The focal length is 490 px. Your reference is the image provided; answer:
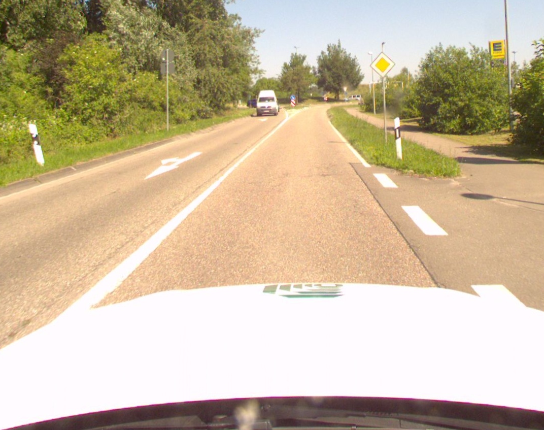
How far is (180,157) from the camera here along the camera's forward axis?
13.4 m

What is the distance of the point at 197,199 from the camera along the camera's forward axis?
25.3 ft

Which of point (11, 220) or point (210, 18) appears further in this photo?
point (210, 18)

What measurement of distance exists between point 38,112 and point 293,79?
54.7 metres

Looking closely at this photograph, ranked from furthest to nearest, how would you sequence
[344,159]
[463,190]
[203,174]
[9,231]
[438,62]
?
[438,62], [344,159], [203,174], [463,190], [9,231]

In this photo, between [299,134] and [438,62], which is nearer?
[299,134]

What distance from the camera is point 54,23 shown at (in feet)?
89.7

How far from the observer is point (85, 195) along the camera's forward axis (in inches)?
331

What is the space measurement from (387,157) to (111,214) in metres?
6.28

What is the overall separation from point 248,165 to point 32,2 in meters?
27.2

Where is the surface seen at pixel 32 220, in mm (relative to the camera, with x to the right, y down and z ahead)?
(-3087, 28, 6736)

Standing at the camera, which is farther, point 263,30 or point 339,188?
point 263,30

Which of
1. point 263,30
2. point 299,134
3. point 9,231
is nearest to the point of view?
point 9,231

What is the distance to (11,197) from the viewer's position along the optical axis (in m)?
8.55

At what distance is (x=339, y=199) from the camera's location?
743 cm

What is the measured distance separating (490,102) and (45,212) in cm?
1859

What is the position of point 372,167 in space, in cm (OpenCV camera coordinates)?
(213, -99, 1044)

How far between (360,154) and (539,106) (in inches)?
185

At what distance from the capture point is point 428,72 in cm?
2212

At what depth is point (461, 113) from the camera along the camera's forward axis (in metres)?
20.9

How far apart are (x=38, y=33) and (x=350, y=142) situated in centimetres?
2137

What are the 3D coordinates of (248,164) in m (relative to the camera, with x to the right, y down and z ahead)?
(-0.53, -1.18, 11.48)

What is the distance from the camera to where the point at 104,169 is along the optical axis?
11.6m
